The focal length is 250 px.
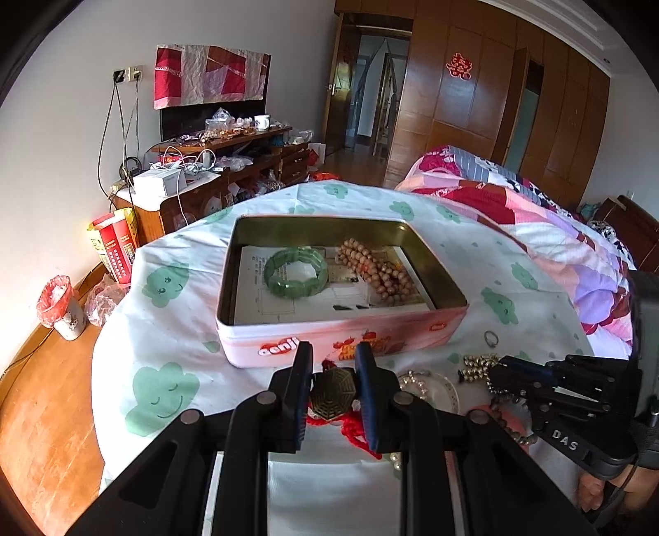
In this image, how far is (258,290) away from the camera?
9.16 inches

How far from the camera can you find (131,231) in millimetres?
866

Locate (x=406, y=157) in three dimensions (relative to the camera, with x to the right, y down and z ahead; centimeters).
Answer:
(90.0, -152.5, 269.6)

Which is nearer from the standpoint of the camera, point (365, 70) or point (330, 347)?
point (330, 347)

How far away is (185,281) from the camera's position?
0.217m

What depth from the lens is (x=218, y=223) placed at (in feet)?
0.994

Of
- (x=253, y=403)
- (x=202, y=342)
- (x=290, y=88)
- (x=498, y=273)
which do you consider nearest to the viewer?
(x=253, y=403)

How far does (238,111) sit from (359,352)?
1.766 meters

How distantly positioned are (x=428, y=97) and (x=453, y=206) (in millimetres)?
2570

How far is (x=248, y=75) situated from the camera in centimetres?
116.4

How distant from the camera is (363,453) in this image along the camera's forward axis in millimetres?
136

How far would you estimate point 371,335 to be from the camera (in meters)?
0.177

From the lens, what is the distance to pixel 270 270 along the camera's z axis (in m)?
0.246

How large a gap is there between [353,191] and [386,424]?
42.6 cm

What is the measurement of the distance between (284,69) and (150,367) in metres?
2.407

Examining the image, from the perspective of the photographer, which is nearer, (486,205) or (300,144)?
(486,205)

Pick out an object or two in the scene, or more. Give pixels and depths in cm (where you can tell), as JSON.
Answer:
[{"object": "patterned quilt", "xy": [535, 231], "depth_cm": 57.7}, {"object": "open pink tin", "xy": [341, 330], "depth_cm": 16.5}, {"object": "green bangle", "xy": [295, 278]}, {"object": "bronze octagonal pendant", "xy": [332, 391], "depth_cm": 10.4}]

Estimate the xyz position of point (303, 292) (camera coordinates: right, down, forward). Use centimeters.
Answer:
(-2.6, 0.7, 22.8)
